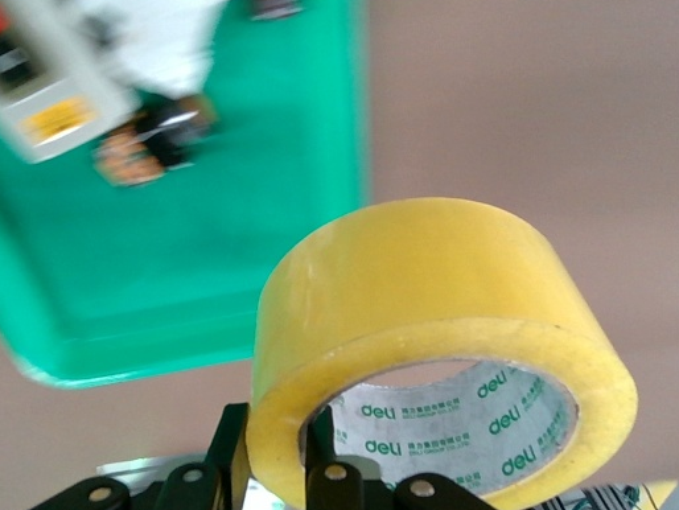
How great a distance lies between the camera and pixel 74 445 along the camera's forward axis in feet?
1.594

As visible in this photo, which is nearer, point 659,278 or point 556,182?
point 556,182

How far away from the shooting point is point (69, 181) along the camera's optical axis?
314 mm

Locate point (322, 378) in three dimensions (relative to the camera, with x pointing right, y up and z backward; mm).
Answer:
(-4, -30, -124)

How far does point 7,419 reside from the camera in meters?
0.444

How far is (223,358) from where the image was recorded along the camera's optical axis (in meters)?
0.405

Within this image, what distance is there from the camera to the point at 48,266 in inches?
13.81

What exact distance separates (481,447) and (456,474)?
13 mm

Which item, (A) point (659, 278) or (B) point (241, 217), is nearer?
(B) point (241, 217)

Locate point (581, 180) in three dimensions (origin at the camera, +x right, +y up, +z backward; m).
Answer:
(0.184, 0.057, -0.398)

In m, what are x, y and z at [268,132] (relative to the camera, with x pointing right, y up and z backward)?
(-0.045, 0.077, -0.319)

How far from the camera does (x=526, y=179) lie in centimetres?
38.6

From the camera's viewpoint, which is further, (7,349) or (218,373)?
(218,373)

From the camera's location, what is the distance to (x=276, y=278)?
16.0 centimetres

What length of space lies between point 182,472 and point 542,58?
31.9 cm

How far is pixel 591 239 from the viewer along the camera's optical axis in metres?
0.441

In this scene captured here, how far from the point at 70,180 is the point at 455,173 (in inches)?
10.24

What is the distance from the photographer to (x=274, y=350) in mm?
135

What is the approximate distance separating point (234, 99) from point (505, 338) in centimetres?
23.7

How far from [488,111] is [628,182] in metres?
0.147

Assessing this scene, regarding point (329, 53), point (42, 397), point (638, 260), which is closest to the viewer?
point (329, 53)

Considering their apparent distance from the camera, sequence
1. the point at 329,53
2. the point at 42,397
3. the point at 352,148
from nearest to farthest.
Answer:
the point at 329,53 < the point at 352,148 < the point at 42,397

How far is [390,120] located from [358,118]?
0.125 ft
